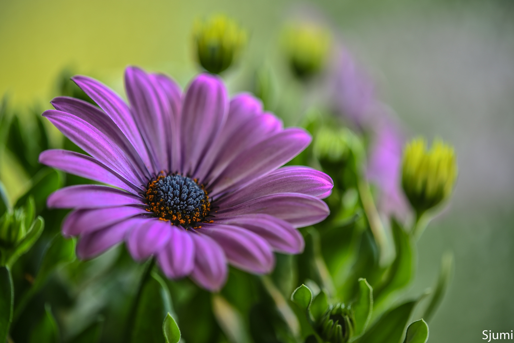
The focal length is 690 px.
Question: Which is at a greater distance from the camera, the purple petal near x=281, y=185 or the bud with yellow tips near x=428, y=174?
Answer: The bud with yellow tips sits farther back.

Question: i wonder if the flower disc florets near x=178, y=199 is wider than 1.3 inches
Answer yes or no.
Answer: No.

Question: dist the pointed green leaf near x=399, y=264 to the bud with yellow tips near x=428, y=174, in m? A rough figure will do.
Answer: Roughly 0.02 metres.

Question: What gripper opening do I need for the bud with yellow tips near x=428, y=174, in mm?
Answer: Approximately 12 millimetres.

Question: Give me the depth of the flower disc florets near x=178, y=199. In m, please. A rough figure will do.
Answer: About 0.14 metres from the camera.

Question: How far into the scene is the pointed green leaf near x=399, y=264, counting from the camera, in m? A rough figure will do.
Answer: Roughly 0.16 metres.

